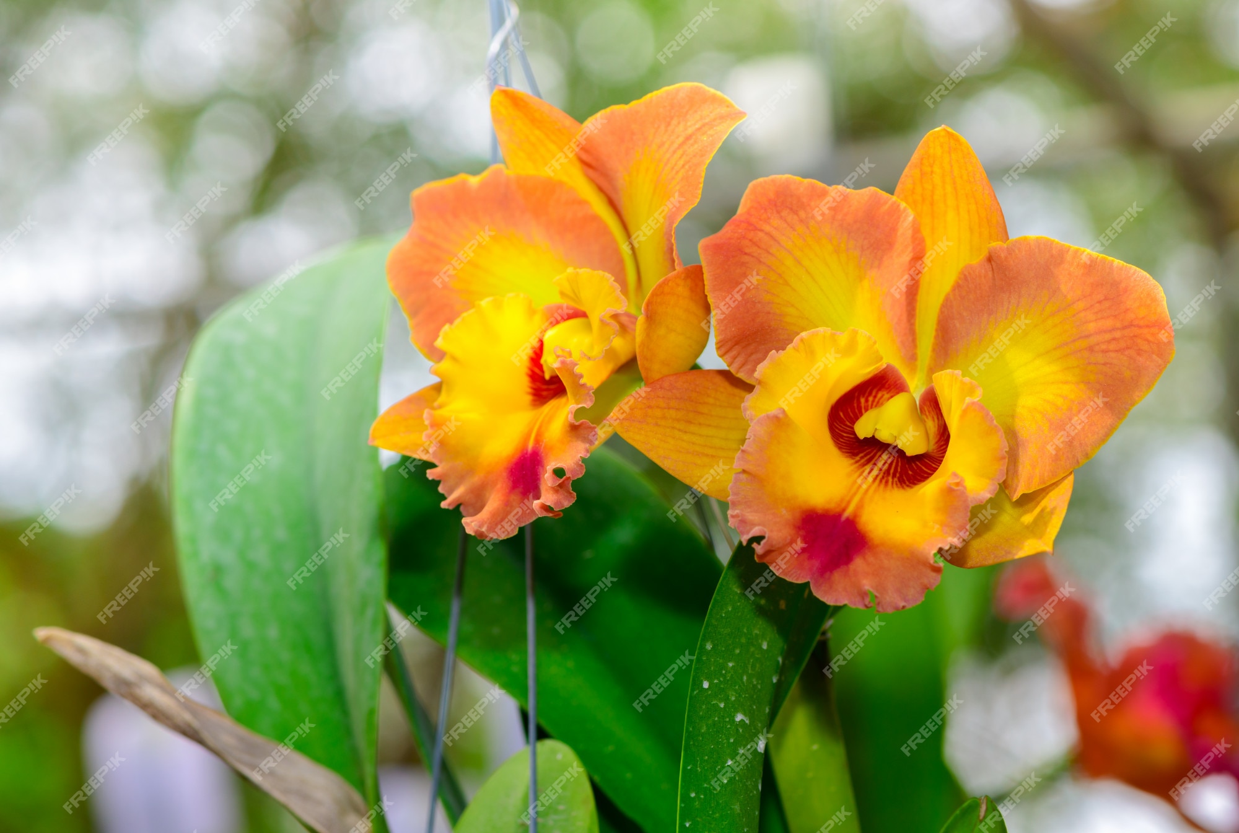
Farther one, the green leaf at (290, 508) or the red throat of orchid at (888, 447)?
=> I think the green leaf.
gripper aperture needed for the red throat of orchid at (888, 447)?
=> 2.5 cm
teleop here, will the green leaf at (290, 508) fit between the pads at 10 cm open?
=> Yes
